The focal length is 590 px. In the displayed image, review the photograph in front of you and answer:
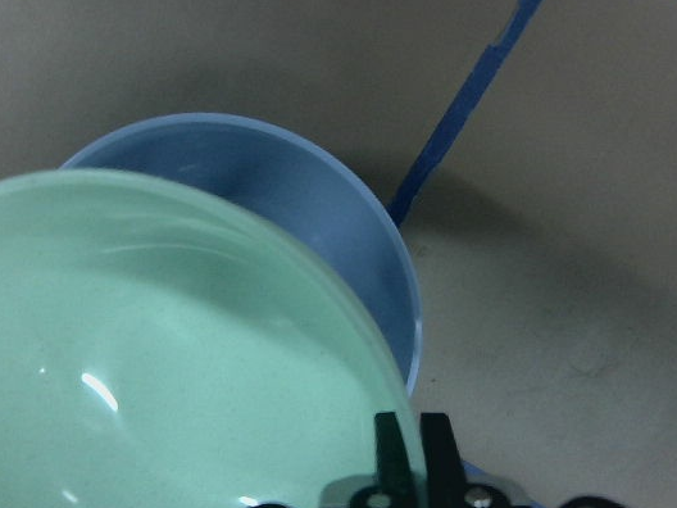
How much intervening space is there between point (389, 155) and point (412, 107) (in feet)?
0.078

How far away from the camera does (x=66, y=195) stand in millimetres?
148

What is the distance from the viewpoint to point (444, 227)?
27.1 centimetres

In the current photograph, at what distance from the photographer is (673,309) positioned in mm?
273

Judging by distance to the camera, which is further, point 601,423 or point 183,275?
point 601,423

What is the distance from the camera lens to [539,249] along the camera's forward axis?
0.271 metres

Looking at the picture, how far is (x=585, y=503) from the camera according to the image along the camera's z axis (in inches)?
4.24

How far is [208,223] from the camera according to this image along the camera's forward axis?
0.160 metres

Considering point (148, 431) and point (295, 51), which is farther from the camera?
point (295, 51)

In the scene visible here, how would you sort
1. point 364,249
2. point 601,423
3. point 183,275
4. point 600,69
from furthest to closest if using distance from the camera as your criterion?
point 601,423 > point 600,69 > point 364,249 > point 183,275

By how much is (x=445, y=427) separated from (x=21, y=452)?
0.126 m

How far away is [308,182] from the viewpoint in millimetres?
230

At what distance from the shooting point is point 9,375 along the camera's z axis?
178 millimetres

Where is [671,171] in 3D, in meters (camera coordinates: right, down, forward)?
(0.150, -0.037, 0.261)

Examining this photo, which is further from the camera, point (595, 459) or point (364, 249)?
point (595, 459)

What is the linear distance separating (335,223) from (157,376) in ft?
0.300

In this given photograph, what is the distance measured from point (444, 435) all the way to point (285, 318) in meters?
0.058

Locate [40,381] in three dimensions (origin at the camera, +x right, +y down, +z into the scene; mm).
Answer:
(-88, 38, 181)

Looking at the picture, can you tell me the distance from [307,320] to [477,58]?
0.497 feet

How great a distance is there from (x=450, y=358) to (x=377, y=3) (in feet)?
0.542

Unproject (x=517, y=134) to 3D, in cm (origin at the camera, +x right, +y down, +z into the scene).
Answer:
(8.0, -5.4, 26.2)

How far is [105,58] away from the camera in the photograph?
0.266 metres

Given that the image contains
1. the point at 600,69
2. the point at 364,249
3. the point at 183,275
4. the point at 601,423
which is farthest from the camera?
the point at 601,423
